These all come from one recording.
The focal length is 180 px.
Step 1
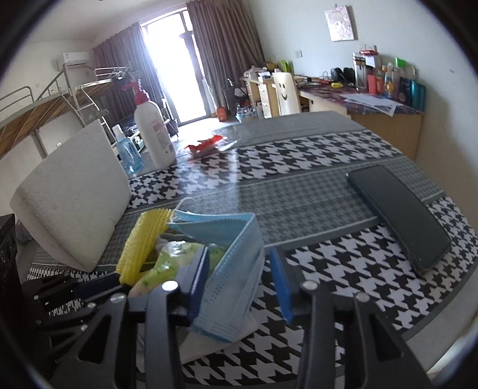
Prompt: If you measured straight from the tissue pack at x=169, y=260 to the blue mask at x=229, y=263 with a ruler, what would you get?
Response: 5.1 centimeters.

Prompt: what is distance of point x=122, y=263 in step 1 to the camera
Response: 15.1 centimeters.

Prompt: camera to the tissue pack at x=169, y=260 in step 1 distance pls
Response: 12.7 centimeters.

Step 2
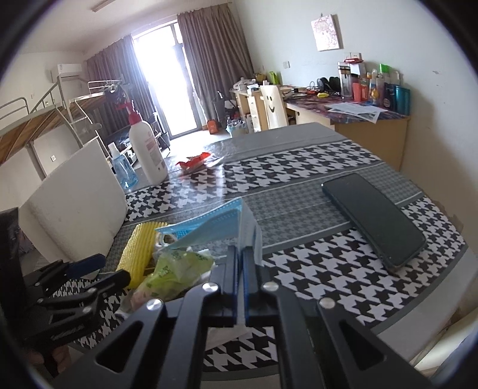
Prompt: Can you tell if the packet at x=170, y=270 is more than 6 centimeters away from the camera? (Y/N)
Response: Y.

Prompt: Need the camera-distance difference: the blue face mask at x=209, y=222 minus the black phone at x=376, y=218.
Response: -3.1 centimeters.

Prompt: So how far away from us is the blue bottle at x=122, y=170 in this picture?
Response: 39.6 centimeters.

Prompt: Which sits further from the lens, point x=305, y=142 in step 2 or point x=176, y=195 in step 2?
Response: Point x=305, y=142 in step 2.

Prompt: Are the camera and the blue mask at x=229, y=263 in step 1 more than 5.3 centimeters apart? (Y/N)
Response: Y.

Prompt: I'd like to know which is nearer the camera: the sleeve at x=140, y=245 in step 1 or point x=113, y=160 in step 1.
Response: The sleeve at x=140, y=245 in step 1.

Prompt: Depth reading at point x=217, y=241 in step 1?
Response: 15.7 centimeters.

